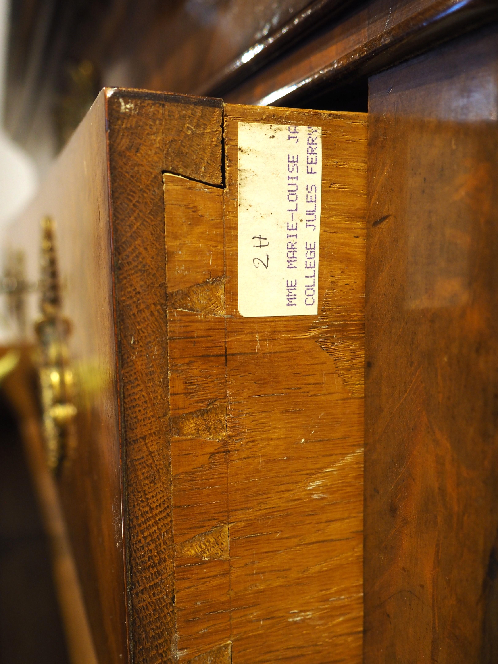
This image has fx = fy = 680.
the gilt bronze hardware seen at column 54, row 356 or the white paper label seen at column 278, row 219 farther away:
The gilt bronze hardware
the white paper label seen at column 278, row 219 est. width:
2.2 cm
the gilt bronze hardware seen at column 54, row 356 major axis length:
12.1 cm
approx. length of the white paper label seen at column 278, row 219:
5.2 cm
